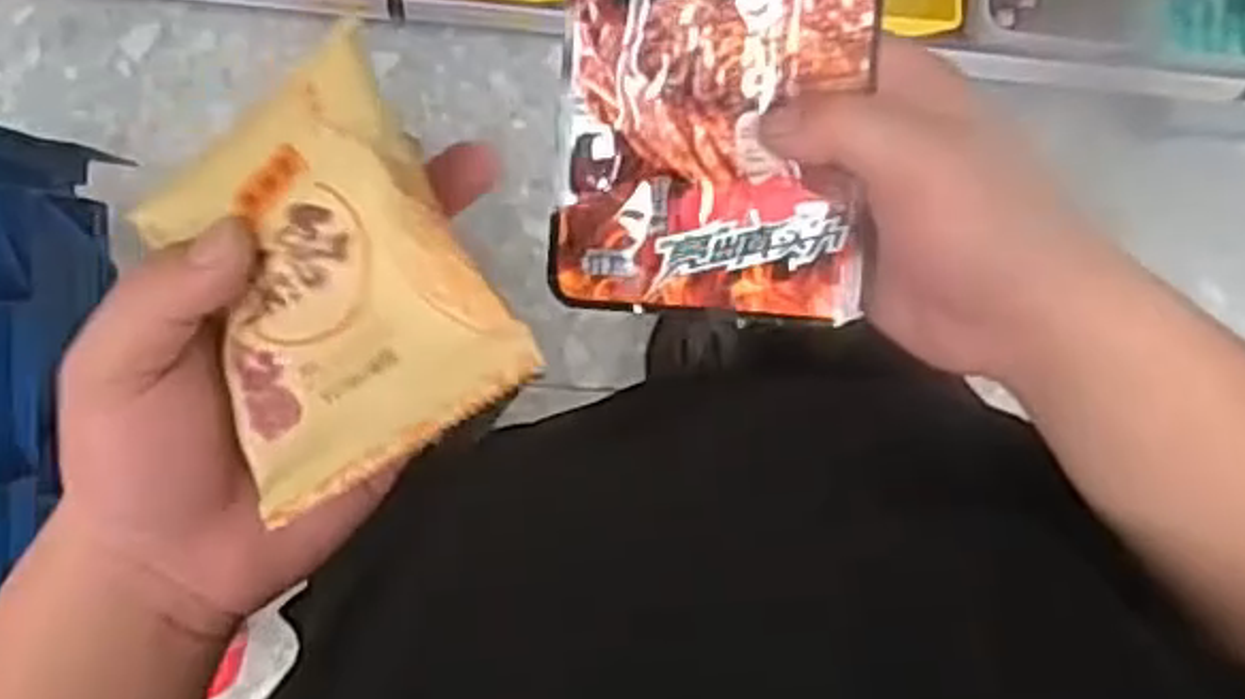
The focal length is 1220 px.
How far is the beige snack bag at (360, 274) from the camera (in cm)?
32.4
